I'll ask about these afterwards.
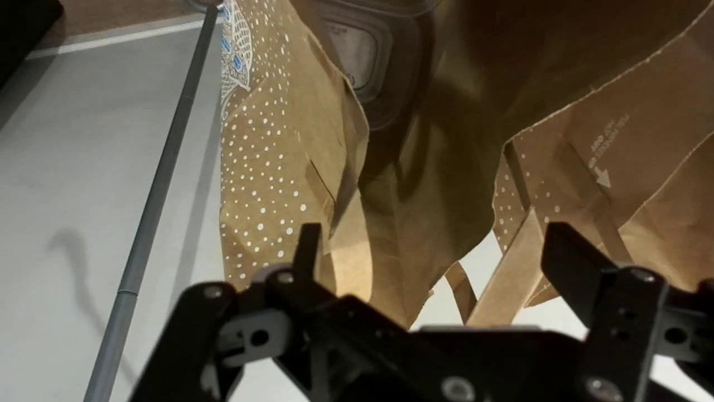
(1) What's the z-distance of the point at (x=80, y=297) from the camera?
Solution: approximately 794 millimetres
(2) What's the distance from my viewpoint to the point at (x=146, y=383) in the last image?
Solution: approximately 79 millimetres
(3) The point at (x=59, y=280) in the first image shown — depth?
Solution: approximately 827 millimetres
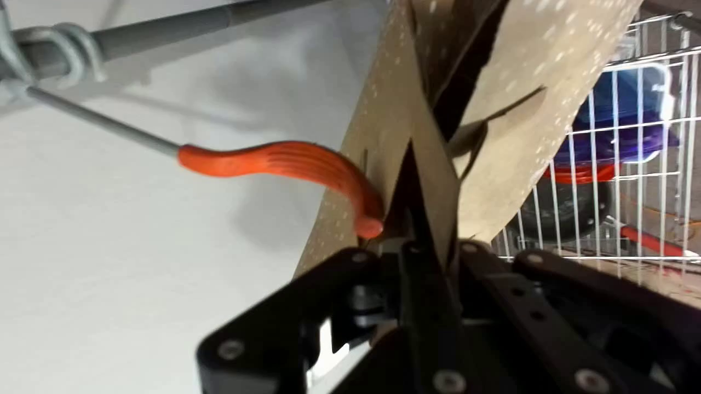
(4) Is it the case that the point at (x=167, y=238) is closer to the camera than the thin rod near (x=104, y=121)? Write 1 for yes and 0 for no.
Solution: 0
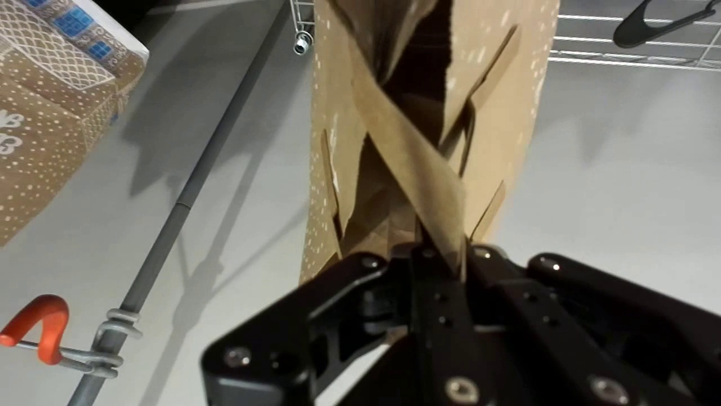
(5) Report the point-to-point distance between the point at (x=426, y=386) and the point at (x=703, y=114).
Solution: approximately 1006 millimetres
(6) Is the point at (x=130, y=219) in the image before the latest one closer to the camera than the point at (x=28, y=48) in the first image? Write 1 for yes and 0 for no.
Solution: 1
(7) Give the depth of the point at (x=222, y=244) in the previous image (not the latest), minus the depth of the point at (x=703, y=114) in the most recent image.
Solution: -176 millimetres
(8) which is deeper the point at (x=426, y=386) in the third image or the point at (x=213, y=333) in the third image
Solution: the point at (x=213, y=333) in the third image
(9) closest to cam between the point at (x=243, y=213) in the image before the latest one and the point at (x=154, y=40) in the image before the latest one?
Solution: the point at (x=154, y=40) in the image before the latest one
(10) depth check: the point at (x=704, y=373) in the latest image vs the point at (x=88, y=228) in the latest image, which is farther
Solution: the point at (x=88, y=228) in the latest image
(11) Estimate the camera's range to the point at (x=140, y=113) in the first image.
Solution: approximately 1175 millimetres
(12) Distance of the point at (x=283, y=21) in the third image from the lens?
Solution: approximately 1163 millimetres
